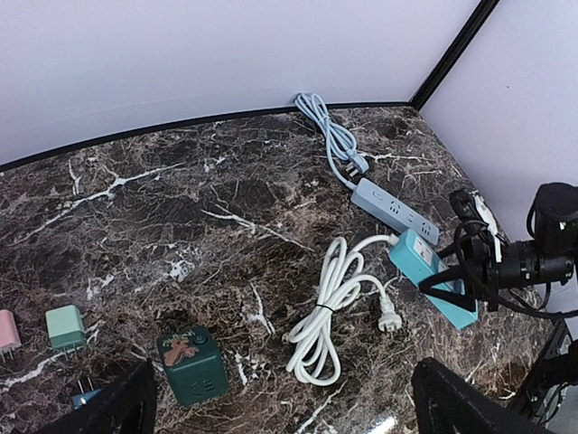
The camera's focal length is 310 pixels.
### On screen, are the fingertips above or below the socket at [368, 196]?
Below

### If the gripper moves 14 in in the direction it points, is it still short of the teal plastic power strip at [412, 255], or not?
No

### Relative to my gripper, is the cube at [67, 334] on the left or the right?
left

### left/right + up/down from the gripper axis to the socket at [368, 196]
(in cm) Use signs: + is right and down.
[+13.7, +8.1]

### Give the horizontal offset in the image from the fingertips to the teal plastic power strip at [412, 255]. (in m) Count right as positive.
+0.157

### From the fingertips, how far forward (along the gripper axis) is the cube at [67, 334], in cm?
12.7

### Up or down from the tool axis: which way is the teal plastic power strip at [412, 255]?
down

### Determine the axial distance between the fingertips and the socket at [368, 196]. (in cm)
40.5

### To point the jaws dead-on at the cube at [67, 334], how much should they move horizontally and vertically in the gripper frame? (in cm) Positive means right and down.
[-23.6, +13.7]

